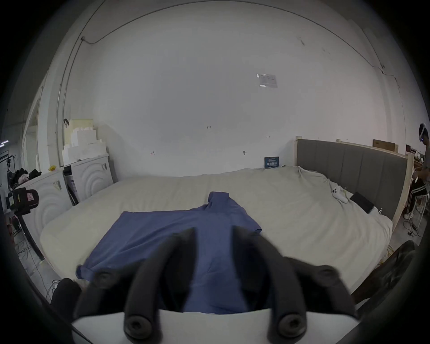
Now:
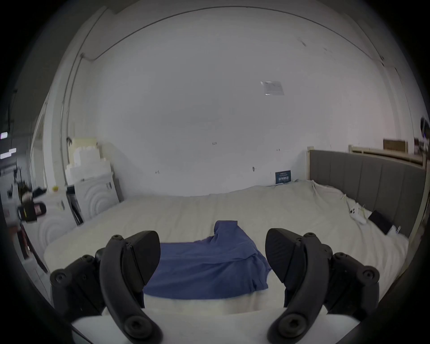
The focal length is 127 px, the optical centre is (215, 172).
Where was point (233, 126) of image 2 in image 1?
[227, 112]
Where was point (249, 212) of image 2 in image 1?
[240, 188]
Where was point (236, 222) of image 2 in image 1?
[228, 194]
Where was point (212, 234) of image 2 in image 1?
[207, 202]
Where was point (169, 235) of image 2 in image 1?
[167, 205]
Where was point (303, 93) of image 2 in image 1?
[296, 87]
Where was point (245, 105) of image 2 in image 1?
[239, 94]
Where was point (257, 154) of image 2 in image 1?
[248, 139]
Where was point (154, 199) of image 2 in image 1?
[148, 179]
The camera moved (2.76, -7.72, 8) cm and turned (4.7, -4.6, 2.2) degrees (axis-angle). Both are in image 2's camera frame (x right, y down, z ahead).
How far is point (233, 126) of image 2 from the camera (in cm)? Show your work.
Match in image 1: (227, 112)
Lens distortion: too large to triangulate
Estimated depth ≈ 113.9 cm
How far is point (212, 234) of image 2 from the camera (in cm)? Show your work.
Match in image 1: (207, 202)
Lens distortion: too large to triangulate
Estimated depth ≈ 57.7 cm
